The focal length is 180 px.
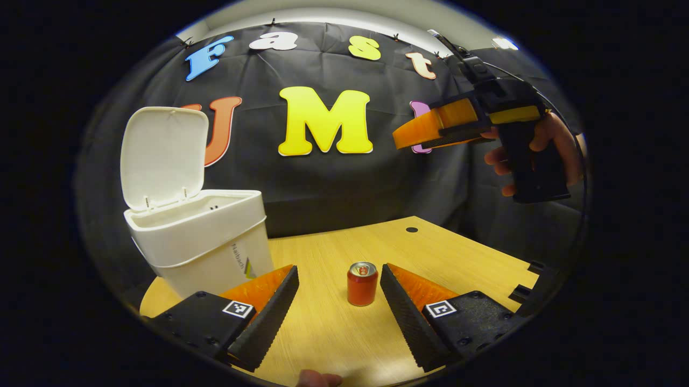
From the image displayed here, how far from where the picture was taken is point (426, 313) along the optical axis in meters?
0.06

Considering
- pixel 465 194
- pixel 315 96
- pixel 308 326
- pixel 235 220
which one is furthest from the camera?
pixel 465 194

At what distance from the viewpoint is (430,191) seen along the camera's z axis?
30.52 inches

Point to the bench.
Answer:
(334,338)

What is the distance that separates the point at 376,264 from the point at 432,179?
1.835 feet

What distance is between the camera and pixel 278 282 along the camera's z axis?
0.11 metres

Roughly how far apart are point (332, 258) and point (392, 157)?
1.578 feet

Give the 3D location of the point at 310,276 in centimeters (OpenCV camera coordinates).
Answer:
(-8.9, 23.4, 41.4)

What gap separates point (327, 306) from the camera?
30.5 cm

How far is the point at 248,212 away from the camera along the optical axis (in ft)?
0.65

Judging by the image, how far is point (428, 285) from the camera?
9.7cm

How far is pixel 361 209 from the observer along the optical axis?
27.17 inches

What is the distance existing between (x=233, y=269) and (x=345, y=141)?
558 mm

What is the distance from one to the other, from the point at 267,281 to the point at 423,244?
0.55 m

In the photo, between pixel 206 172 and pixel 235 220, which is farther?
pixel 206 172

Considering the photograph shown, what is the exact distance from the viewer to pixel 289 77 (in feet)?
1.55

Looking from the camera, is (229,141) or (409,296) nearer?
(409,296)

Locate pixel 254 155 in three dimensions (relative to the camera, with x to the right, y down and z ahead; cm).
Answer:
(-29.3, -16.7, 49.4)
